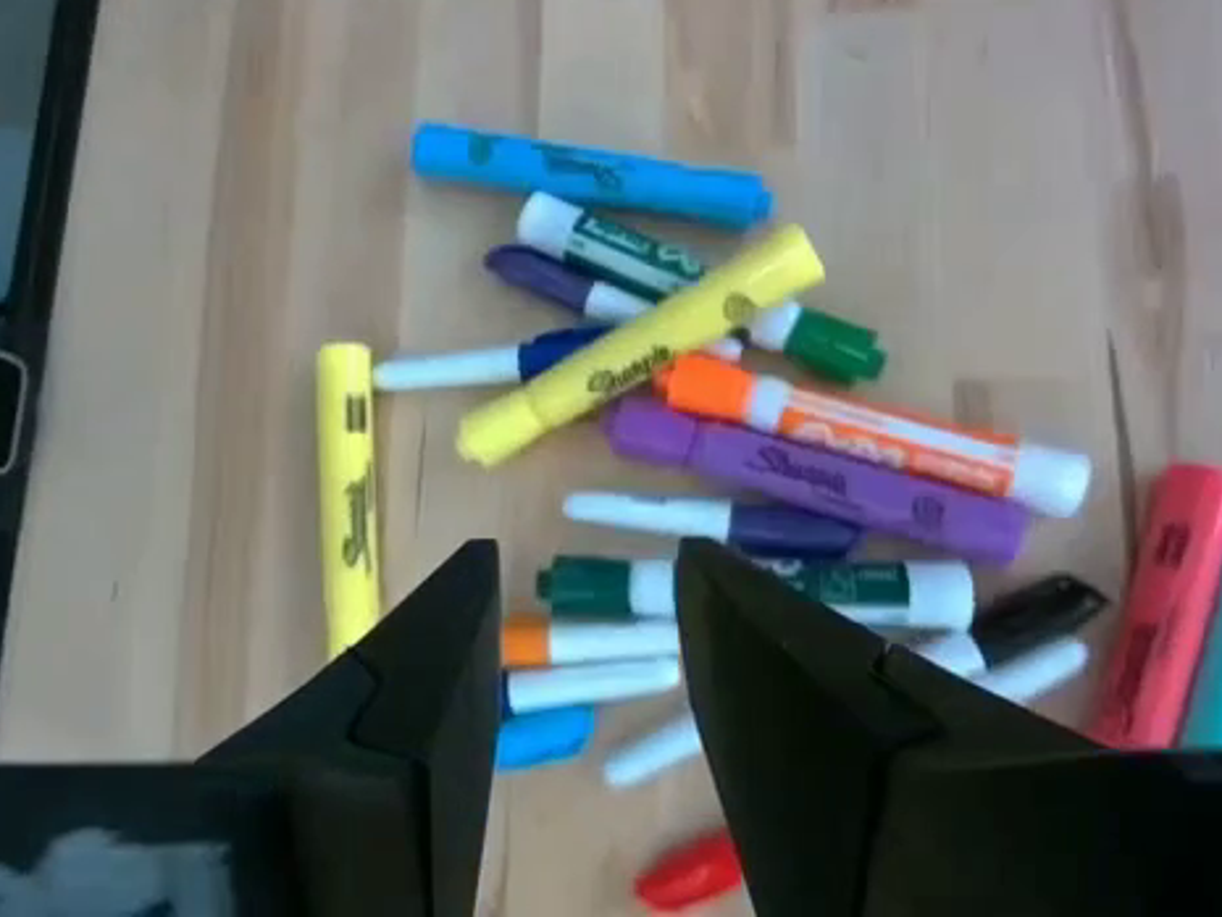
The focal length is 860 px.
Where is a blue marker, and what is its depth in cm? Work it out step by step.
Location: (721, 195)
Edges: (414, 146), (772, 205)
Size in pixels = sqrt((772 - 414)^2 + (205 - 146)^2) = 363 px
Physical size ≈ 11.9 cm
Depth = focal length * physical size / size in pixels = 860 * 11.9 / 363 = 28.2 cm
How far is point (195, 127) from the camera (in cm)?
32.8
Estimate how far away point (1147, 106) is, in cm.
26.0
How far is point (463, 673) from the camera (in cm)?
7.2
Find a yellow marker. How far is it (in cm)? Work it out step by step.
Location: (773, 269)
Edges: (458, 451), (811, 247)
Size in pixels = sqrt((811 - 458)^2 + (451 - 247)^2) = 408 px
Physical size ≈ 11.8 cm
Depth = focal length * physical size / size in pixels = 860 * 11.8 / 408 = 24.9 cm
